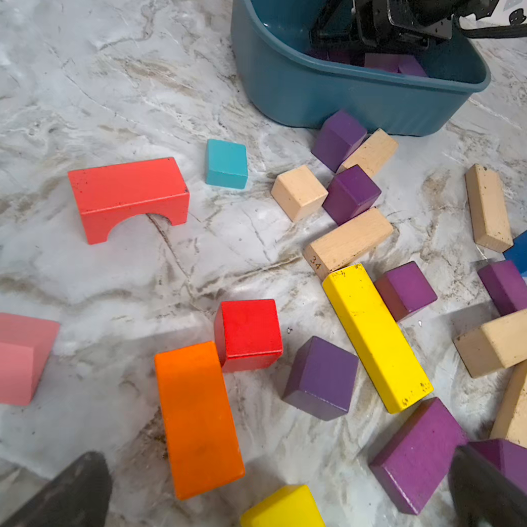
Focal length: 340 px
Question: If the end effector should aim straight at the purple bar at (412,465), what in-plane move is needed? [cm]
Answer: Approximately 7.1 cm right and 8.4 cm down.

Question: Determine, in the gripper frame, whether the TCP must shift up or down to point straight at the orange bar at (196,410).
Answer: Move down.

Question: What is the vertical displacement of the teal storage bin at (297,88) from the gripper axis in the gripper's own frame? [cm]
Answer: Offset is 8.6 cm up.

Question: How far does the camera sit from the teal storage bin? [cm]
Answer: About 25.3 cm.

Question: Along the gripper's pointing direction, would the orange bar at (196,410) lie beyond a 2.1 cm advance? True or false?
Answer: True

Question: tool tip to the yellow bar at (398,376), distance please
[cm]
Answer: Close to 12.9 cm.

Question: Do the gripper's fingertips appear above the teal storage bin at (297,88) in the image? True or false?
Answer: False.

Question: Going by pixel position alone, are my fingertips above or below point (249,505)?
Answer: The fingertips appear above point (249,505) in the frame.

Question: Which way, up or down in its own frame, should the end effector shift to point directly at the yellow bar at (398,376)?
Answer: The gripper should go down.

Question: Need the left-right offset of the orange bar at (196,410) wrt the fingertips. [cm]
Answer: 3.8 cm left or so.

